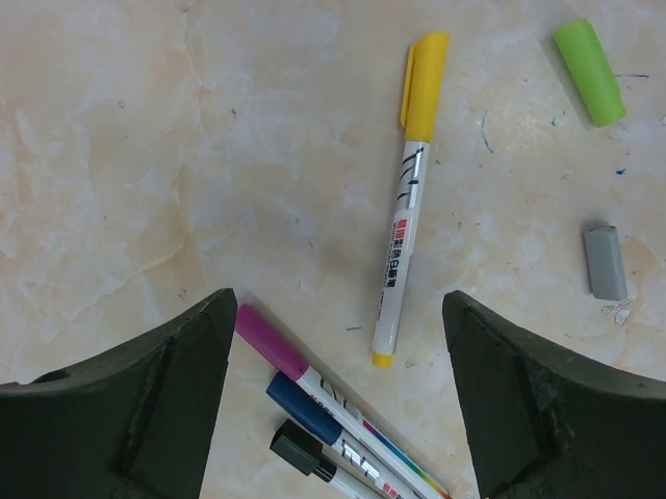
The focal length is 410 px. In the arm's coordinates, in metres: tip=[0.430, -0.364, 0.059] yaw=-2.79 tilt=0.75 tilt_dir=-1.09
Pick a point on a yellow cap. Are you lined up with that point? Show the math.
Yellow cap: at (427, 57)
Where the gripper would land, going straight down: (352, 281)
Error right in the image ≈ 0.031 m
Error up in the image ≈ 0.092 m
Image right, in the arm's axes = (cos(yaw), sin(yaw)) = (cos(-2.79), sin(-2.79)) = (-0.939, -0.344)
Image up, in the arm's axes = (-sin(yaw), cos(yaw)) = (0.344, -0.939)
Move = error right × image right + error up × image up = 0.031 × (-0.939, -0.344) + 0.092 × (0.344, -0.939) = (0.003, -0.097) m
Target = tip + move = (0.430, -0.364) + (0.003, -0.097) = (0.433, -0.461) m
Length of the move = √(0.003² + (-0.097)²) = 0.097 m
Lined up (within 0.02 m)? 0.097 ≥ 0.02, so no
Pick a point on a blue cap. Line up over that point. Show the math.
Blue cap: at (283, 390)
Where the gripper would land, going straight down: (352, 281)
Error right in the image ≈ -0.031 m
Error up in the image ≈ -0.050 m
Image right, in the arm's axes = (cos(yaw), sin(yaw)) = (cos(-2.79), sin(-2.79)) = (-0.939, -0.344)
Image up, in the arm's axes = (-sin(yaw), cos(yaw)) = (0.344, -0.939)
Move = error right × image right + error up × image up = -0.031 × (-0.939, -0.344) + (-0.050) × (0.344, -0.939) = (0.012, 0.058) m
Target = tip + move = (0.430, -0.364) + (0.012, 0.058) = (0.442, -0.306) m
Length of the move = √(0.012² + 0.058²) = 0.059 m
Lined up before the move (within 0.02 m)? 0.059 ≥ 0.02, so no
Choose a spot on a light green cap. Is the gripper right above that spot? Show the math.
Light green cap: at (577, 41)
Where the gripper would land, going straight down: (352, 281)
Error right in the image ≈ 0.086 m
Error up in the image ≈ 0.096 m
Image right, in the arm's axes = (cos(yaw), sin(yaw)) = (cos(-2.79), sin(-2.79)) = (-0.939, -0.344)
Image up, in the arm's axes = (-sin(yaw), cos(yaw)) = (0.344, -0.939)
Move = error right × image right + error up × image up = 0.086 × (-0.939, -0.344) + 0.096 × (0.344, -0.939) = (-0.048, -0.120) m
Target = tip + move = (0.430, -0.364) + (-0.048, -0.120) = (0.382, -0.484) m
Length of the move = √((-0.048)² + (-0.120)²) = 0.129 m
Lined up (within 0.02 m)? 0.129 ≥ 0.02, so no
